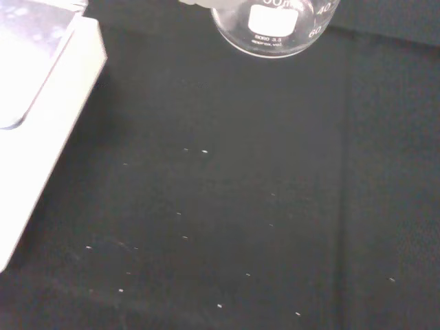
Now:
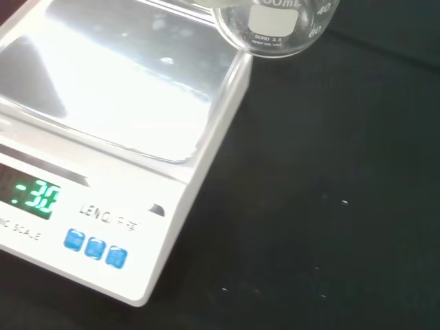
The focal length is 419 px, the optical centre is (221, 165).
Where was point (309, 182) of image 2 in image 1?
[170, 138]
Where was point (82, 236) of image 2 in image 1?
out of view
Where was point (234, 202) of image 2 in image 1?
[97, 167]
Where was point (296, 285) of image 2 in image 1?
[159, 231]
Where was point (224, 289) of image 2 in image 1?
[88, 247]
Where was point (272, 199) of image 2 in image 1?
[135, 158]
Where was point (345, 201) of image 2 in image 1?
[205, 150]
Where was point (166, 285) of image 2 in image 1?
[29, 253]
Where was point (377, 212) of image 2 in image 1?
[235, 155]
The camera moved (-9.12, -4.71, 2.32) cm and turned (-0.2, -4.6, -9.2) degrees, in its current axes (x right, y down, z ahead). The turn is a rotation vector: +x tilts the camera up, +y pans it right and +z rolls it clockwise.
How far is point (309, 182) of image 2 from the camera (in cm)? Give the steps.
Same point in image 1: (170, 138)
Lens distortion: small
Corrected for the turn = (170, 138) rotated by (0.2, 4.6, 9.2) degrees = (209, 132)
Disparity in x = 209 − 309 = -100 px
Pixels from centre = 209 − 221 = -12 px
Depth = (focal length × move right − pixels from centre × move ahead) / disparity = (419 × (-9.12) − (-12) × 2.32) / (-100) = (-3821.28 − (-27.84)) / (-100) = -3793.44 / (-100) = 37.9 cm
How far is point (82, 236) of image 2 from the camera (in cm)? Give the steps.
Same point in image 1: out of view, so can't triangulate
Estimated depth ≈ 29.7 cm
